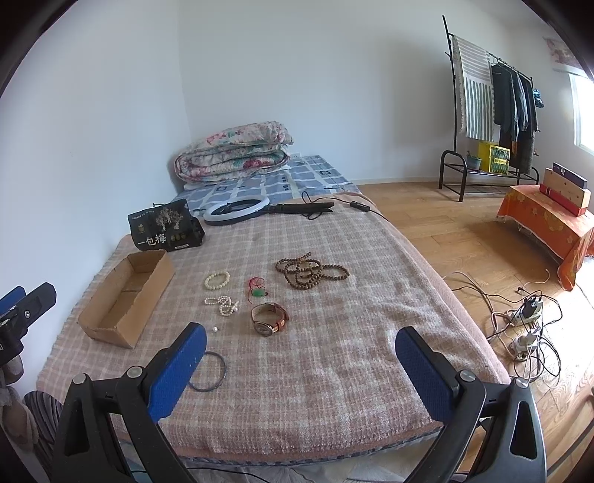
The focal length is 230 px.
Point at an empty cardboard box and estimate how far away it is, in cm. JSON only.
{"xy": [124, 297], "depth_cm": 45.4}
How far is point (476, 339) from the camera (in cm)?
27.6
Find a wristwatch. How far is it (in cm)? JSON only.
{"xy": [268, 319], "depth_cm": 38.1}
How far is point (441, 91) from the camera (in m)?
1.397
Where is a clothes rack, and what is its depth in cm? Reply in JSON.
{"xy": [455, 111], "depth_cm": 120.6}
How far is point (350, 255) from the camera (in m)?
0.500
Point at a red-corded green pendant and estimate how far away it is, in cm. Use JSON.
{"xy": [257, 291], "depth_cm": 43.9}
